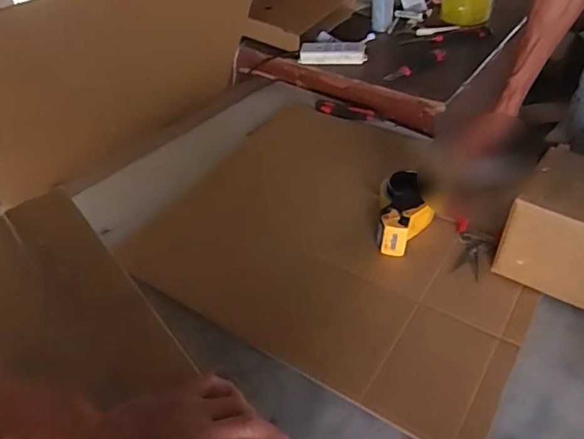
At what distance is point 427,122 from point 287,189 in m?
0.341

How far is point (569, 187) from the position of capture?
730 millimetres

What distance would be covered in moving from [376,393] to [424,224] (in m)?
0.313

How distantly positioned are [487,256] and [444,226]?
97mm

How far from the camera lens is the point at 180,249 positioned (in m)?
1.009

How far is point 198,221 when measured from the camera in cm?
104.1

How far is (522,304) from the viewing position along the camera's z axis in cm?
75.0

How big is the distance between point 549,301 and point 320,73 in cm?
73.1

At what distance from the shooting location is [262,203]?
104.7cm

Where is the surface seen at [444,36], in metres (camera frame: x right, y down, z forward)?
(0.381, -0.456, 1.252)

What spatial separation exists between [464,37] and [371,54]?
0.228 metres

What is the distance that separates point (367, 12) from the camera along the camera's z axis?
1.377m

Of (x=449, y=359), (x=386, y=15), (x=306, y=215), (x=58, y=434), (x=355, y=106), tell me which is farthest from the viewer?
(x=386, y=15)

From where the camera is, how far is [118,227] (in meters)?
0.931

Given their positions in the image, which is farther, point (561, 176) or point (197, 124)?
point (197, 124)

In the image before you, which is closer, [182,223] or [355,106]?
[182,223]

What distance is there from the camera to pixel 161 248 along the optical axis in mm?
1011

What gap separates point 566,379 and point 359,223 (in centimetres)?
41.6

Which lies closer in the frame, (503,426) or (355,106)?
(503,426)

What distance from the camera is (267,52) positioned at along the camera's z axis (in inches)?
50.61

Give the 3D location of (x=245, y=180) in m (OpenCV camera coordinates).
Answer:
(-0.100, -0.084, 1.079)

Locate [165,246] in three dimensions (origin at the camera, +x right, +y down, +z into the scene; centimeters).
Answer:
(-25.6, 5.5, 101.3)

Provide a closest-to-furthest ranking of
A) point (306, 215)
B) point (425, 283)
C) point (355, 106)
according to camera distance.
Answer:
point (425, 283)
point (306, 215)
point (355, 106)
